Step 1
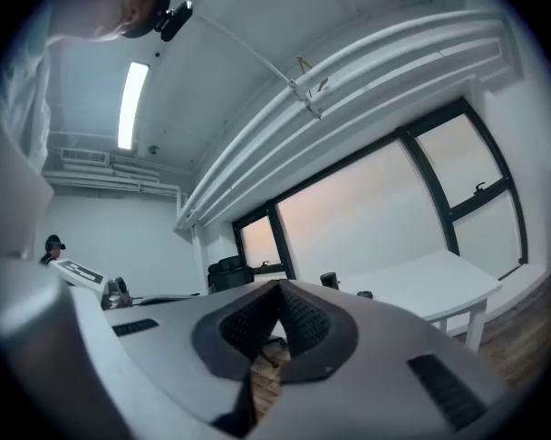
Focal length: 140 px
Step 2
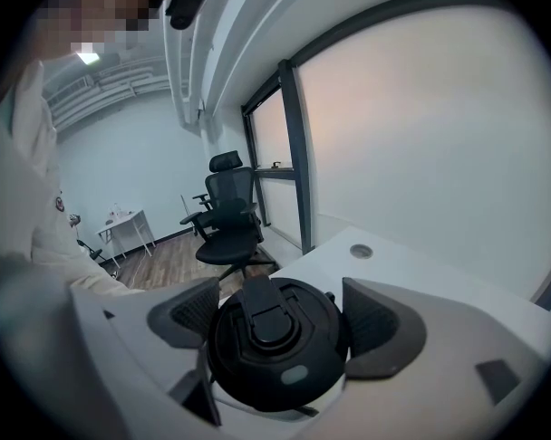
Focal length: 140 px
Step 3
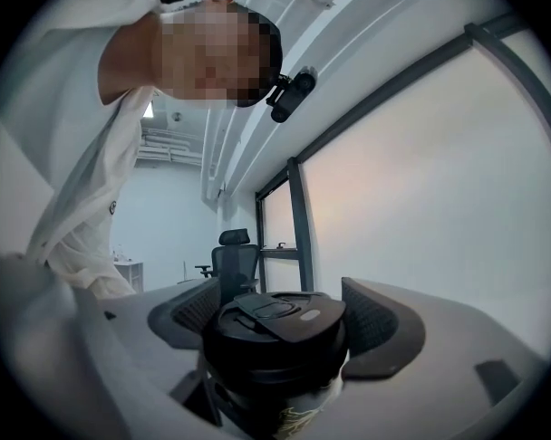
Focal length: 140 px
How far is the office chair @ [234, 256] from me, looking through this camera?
147 cm
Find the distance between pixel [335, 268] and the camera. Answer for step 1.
149 cm
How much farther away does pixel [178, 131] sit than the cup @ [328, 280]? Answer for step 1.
124 cm
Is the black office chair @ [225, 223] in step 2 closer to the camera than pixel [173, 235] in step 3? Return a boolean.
true
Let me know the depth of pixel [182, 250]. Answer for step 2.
218 cm
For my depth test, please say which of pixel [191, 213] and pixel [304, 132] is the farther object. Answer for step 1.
pixel [191, 213]
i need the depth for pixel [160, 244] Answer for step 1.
236 cm
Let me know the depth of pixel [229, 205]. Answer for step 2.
146 cm
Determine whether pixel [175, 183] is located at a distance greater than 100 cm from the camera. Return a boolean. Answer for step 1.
true
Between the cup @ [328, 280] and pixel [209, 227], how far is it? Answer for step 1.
258 cm
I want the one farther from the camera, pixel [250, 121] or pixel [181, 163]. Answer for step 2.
pixel [181, 163]
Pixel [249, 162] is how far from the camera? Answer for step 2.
186 cm
